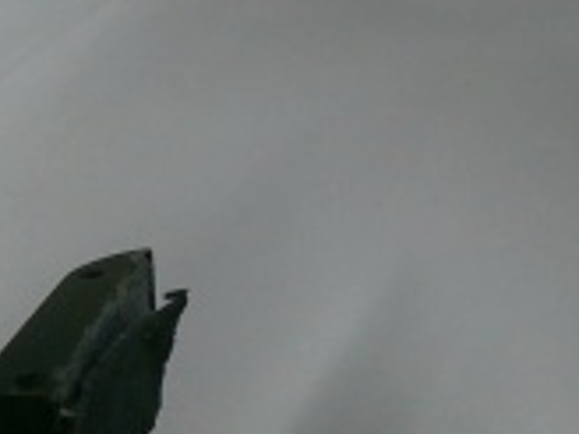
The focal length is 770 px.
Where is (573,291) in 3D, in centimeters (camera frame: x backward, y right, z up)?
(-19.6, 7.4, -1.9)

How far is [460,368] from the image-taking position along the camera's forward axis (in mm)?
179

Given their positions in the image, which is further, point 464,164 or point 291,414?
point 464,164

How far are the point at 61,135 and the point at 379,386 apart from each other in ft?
0.36

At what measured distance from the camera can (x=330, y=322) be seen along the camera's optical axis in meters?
0.18

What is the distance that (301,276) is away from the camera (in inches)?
7.51

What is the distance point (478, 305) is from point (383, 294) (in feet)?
0.08

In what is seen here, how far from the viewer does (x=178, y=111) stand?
0.22m

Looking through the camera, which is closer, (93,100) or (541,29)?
(93,100)

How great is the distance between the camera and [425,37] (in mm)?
252

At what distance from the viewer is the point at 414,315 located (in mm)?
187

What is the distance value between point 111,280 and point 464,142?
0.511 ft

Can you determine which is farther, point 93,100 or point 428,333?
point 93,100

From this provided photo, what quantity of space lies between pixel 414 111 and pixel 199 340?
99mm

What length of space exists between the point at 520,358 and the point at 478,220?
0.04 metres

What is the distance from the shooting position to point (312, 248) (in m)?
0.20

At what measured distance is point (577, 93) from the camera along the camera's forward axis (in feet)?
0.80

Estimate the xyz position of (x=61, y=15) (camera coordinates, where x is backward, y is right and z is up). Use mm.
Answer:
(-240, -70, 62)

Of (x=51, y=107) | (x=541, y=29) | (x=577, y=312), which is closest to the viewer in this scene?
(x=577, y=312)

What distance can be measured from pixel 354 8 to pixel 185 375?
0.466 ft

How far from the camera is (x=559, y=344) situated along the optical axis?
18.6cm

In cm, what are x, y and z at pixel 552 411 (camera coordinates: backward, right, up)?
(-17.5, 6.2, -4.5)

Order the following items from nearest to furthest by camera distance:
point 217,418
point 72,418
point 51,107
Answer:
point 72,418 < point 217,418 < point 51,107
